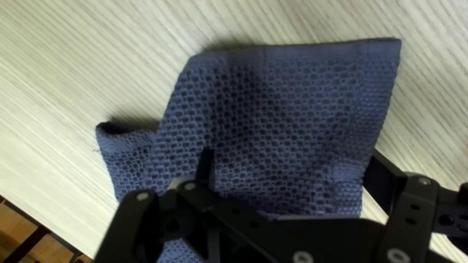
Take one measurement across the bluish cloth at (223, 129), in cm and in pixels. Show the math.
Physical size ≈ 18.9 cm
Edges: (95, 131), (382, 127)
Apparent size = √((382 − 95)² + (131 − 127)²) = 287 px
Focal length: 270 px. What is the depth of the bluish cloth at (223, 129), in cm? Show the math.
Depth = focal length × physical size ÷ apparent size = 270 × 18.9 ÷ 287 = 17.8 cm
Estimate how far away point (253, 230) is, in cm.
8.1
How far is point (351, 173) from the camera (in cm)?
15.3
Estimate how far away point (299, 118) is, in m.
0.16
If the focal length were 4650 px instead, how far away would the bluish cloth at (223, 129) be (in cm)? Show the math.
Depth = focal length × physical size ÷ apparent size = 4650 × 18.9 ÷ 287 = 306.2 cm
